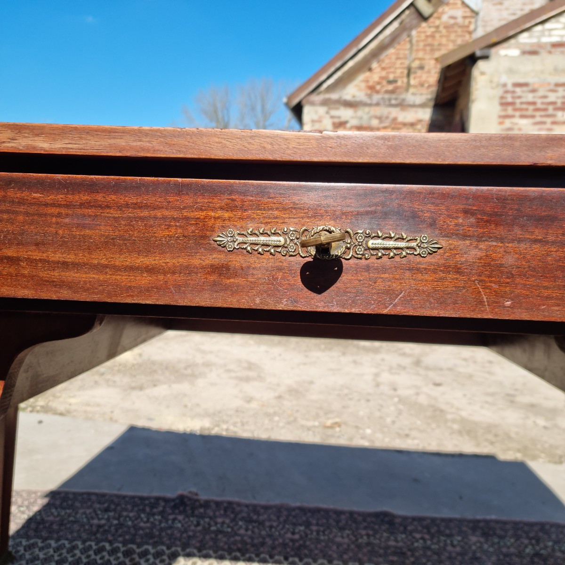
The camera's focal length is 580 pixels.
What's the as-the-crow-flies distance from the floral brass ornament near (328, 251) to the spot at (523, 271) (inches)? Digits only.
5.2
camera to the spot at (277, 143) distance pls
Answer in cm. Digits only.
40.8
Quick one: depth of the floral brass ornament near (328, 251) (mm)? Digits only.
403
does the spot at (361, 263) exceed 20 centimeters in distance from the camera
Yes
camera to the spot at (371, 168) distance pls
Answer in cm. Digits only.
41.5
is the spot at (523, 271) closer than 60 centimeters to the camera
Yes
